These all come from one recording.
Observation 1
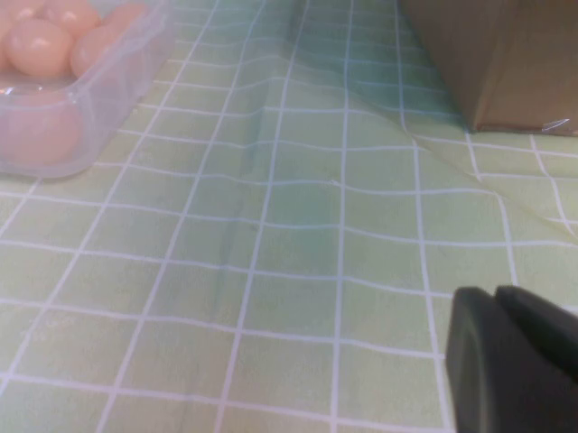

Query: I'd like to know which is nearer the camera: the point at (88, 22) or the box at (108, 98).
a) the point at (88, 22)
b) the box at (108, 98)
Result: b
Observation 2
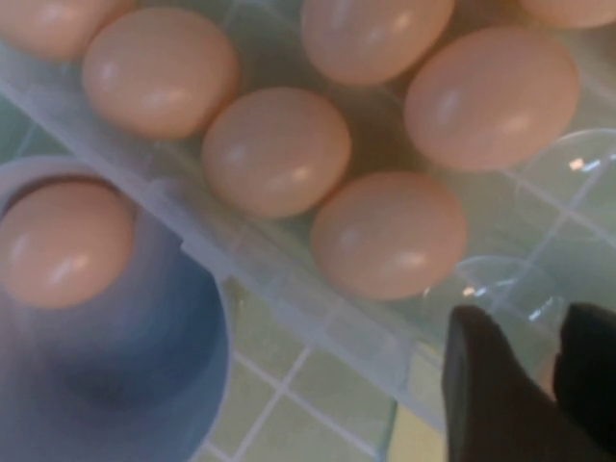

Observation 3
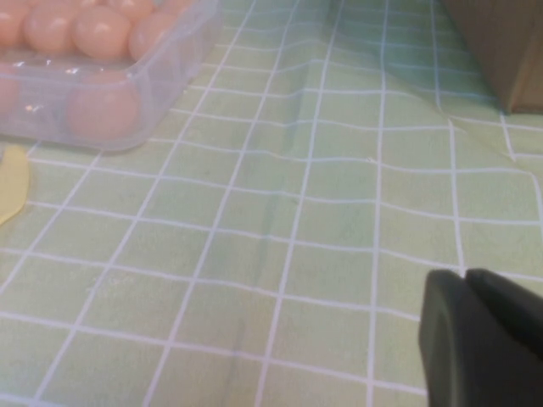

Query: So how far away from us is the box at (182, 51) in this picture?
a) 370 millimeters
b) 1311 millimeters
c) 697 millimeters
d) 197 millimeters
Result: a
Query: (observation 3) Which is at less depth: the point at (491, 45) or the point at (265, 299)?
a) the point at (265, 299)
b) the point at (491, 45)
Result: a
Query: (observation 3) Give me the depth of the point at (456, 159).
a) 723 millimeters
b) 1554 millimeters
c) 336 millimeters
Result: c
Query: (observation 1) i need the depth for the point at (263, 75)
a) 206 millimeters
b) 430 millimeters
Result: b
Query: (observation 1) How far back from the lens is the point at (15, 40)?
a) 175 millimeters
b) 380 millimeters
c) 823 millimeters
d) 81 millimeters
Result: b
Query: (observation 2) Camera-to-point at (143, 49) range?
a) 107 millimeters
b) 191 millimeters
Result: b
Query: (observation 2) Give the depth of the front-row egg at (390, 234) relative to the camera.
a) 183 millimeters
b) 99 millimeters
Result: a
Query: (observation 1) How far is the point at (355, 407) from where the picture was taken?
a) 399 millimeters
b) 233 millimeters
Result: b
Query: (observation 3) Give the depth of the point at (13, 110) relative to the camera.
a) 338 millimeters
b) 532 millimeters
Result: a
